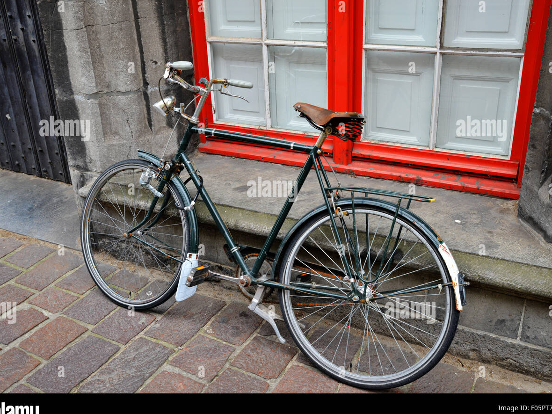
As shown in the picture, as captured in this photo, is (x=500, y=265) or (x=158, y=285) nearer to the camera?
(x=500, y=265)

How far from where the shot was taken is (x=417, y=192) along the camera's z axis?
11.1 feet

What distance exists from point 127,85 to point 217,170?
0.83m

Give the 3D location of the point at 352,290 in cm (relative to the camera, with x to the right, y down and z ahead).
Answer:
(38, 41, 276)

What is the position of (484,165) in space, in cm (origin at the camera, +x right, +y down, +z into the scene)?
(123, -24, 329)

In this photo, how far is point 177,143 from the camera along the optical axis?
4.10 m

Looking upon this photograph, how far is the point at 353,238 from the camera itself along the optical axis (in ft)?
9.69

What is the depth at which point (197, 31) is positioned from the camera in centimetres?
389

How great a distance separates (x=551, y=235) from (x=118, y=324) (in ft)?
8.01

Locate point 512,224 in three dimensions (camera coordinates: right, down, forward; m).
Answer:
(1.26, 0.09, 2.97)

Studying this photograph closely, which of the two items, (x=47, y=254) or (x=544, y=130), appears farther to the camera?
(x=47, y=254)

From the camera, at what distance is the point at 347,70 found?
3.43 meters

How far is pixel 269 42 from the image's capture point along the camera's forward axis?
144 inches

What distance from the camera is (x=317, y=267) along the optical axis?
129 inches

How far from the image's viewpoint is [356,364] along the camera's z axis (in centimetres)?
299

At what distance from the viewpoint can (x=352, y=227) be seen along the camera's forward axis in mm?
3016

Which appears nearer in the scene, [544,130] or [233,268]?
[544,130]

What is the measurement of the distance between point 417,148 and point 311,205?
759 millimetres

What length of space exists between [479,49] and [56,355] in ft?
9.49

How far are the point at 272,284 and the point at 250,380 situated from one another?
506 millimetres

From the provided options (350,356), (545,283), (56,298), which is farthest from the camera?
(56,298)

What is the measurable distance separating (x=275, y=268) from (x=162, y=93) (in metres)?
1.68

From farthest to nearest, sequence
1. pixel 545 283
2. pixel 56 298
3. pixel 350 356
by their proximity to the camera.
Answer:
1. pixel 56 298
2. pixel 350 356
3. pixel 545 283
